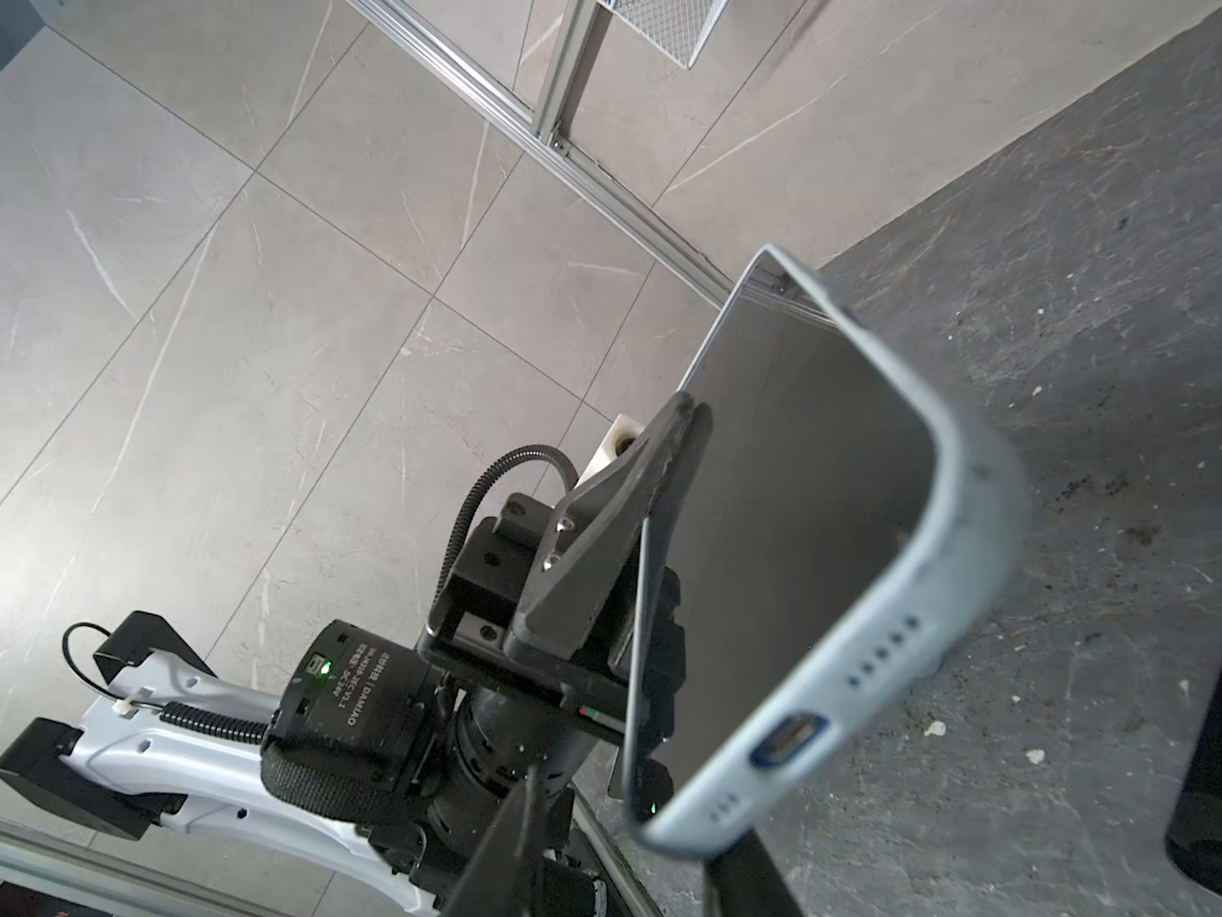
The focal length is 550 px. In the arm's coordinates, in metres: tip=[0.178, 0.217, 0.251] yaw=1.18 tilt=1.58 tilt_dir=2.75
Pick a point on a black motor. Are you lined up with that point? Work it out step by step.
Black motor: pixel (359, 703)
Where the gripper would land if it went straight down: below the image
Error right in the image ≈ -0.121 m
Error up in the image ≈ 0.097 m
Image right, in the arm's axes = (cos(yaw), sin(yaw)) = (cos(1.18), sin(1.18)) = (0.381, 0.925)
Image up, in the arm's axes = (-sin(yaw), cos(yaw)) = (-0.925, 0.381)
Move = error right × image right + error up × image up = -0.121 × (0.381, 0.925) + 0.097 × (-0.925, 0.381) = (-0.136, -0.075) m
Target = tip + move = (0.178, 0.217) + (-0.136, -0.075) = (0.042, 0.142) m
Length of the move = √((-0.136)² + (-0.075)²) = 0.155 m
Lined up (within 0.02 m)? 0.155 ≥ 0.02, so no
